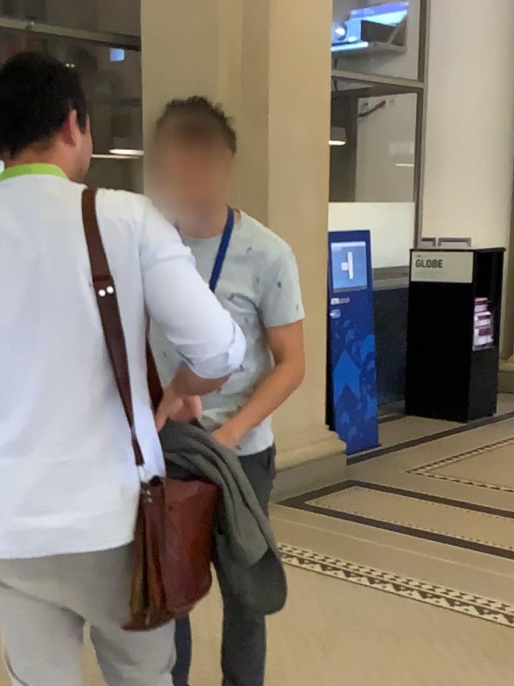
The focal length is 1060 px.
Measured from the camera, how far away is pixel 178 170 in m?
2.56

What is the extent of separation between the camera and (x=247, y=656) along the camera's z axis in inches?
99.0

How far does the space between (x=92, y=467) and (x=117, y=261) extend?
388 millimetres

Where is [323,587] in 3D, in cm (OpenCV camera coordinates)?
(27, 100, 433)

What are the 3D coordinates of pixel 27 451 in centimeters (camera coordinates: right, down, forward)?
(-43, 20, 196)

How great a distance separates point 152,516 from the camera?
6.53 feet

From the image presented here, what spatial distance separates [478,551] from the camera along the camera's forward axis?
4.72 m

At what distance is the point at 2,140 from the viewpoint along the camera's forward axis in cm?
203

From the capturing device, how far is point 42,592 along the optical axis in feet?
6.70

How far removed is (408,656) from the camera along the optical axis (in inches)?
143

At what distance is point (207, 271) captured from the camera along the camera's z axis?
2.64 meters

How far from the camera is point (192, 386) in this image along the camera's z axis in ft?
7.29

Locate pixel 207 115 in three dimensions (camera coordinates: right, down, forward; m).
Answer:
(-0.12, -0.55, 2.59)
